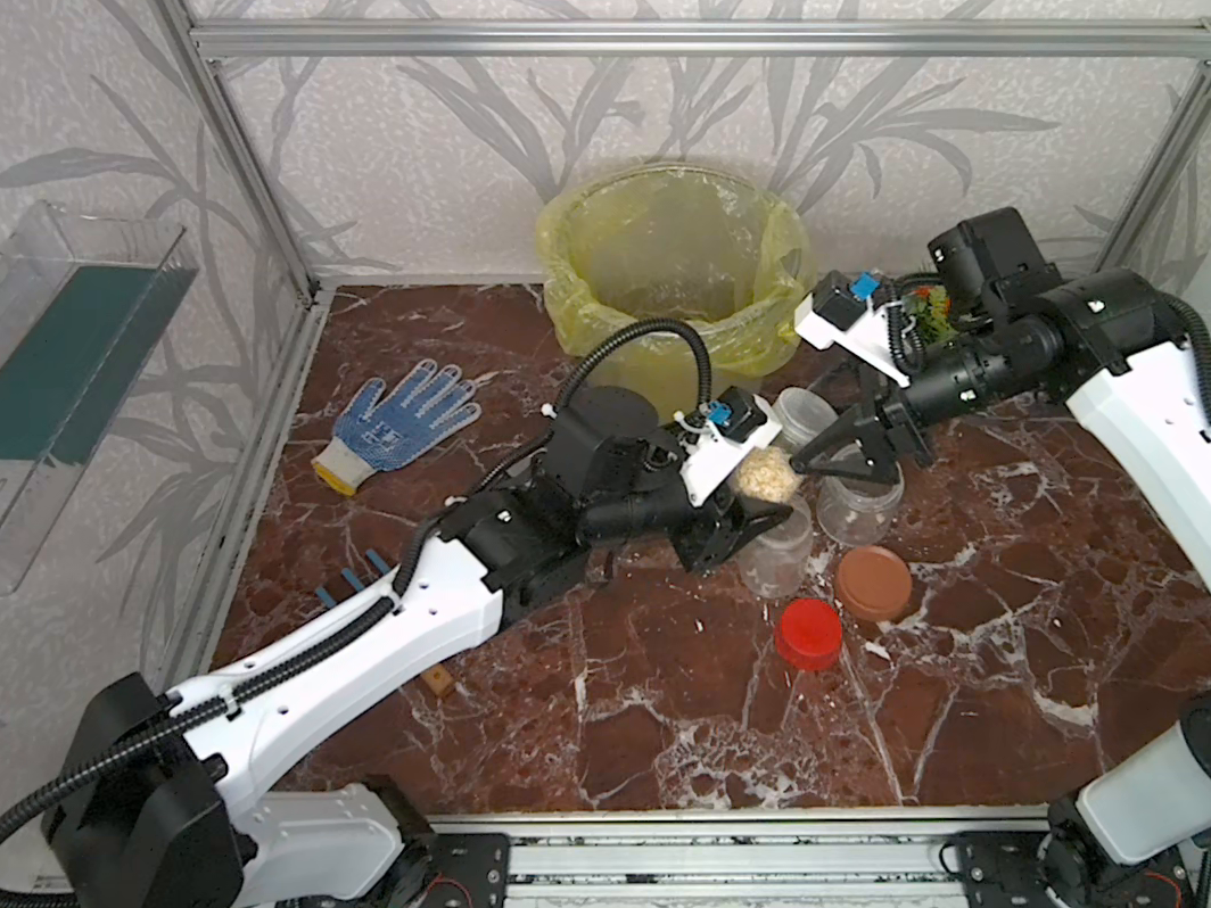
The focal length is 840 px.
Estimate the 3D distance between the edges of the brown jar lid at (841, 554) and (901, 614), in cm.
8.7
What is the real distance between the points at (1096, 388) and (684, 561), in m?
0.327
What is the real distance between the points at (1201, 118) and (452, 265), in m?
1.015
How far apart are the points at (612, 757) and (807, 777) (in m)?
0.190
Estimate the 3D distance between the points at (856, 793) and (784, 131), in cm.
76.7
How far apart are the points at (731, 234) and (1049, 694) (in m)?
0.592
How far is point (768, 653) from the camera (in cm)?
88.5
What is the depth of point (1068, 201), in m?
1.176
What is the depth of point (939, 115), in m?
1.070
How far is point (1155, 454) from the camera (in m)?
0.479
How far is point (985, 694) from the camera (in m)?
0.863
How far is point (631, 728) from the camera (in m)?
0.842
